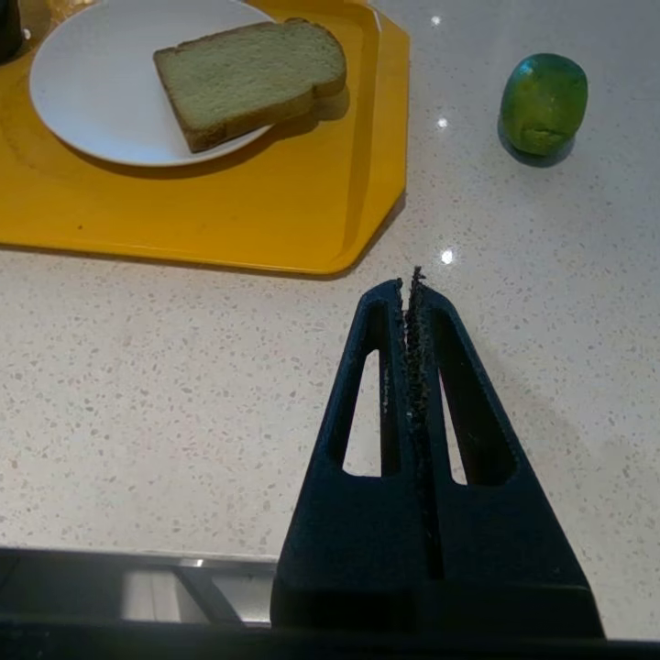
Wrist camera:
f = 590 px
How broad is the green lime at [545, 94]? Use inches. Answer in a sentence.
The width of the green lime at [545, 94] is 2.3 in.
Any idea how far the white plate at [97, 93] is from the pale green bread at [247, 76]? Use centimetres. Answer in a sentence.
The pale green bread at [247, 76] lies at a distance from the white plate at [97, 93] of about 11.8 cm.
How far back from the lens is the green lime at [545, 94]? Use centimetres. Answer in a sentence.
The camera sees the green lime at [545, 94] at a depth of 42.1 cm.
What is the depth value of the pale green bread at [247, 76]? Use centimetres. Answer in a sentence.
The pale green bread at [247, 76] has a depth from the camera of 43.0 cm.
